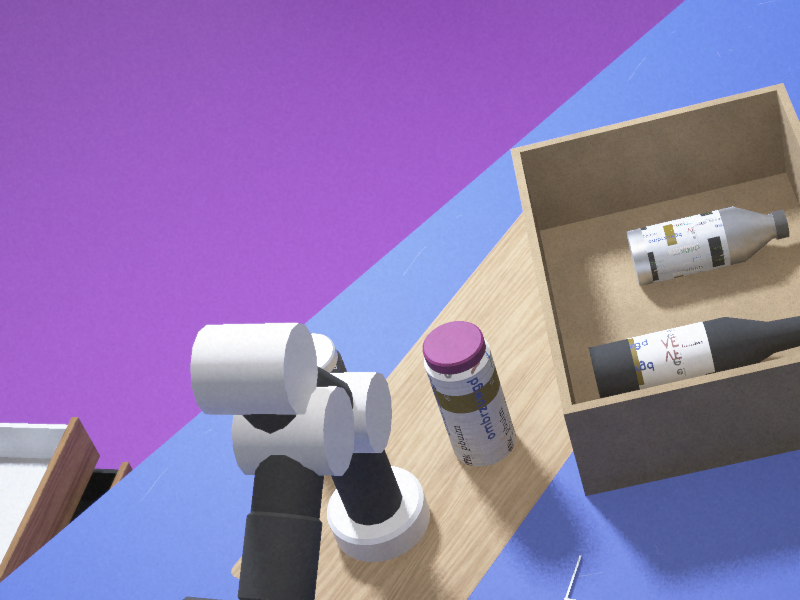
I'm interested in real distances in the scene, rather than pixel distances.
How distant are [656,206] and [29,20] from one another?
2839mm

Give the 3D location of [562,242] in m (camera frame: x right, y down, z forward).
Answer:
(0.182, -0.064, 1.865)

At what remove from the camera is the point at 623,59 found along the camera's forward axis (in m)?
2.08

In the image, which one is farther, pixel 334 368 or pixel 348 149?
pixel 348 149

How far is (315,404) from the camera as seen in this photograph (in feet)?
4.43

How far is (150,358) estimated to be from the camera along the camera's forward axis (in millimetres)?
3281

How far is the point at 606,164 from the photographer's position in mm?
1830

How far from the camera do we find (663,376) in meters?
1.63

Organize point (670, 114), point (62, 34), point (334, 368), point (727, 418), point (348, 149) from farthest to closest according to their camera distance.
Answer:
point (62, 34) > point (348, 149) > point (670, 114) > point (334, 368) > point (727, 418)

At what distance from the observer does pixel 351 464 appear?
1.54 meters

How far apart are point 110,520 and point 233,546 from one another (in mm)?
152

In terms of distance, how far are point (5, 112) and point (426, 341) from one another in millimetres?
2698

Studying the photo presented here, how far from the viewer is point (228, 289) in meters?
3.37

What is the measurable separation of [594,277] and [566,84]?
6.002ft

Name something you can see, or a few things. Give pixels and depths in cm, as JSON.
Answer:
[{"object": "jar", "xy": [468, 393], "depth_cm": 158.3}]

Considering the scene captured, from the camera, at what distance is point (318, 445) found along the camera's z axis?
1340 mm

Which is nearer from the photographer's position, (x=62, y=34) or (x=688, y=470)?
(x=688, y=470)

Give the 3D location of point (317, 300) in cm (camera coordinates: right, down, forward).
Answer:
(-16.3, 0.1, 328.2)
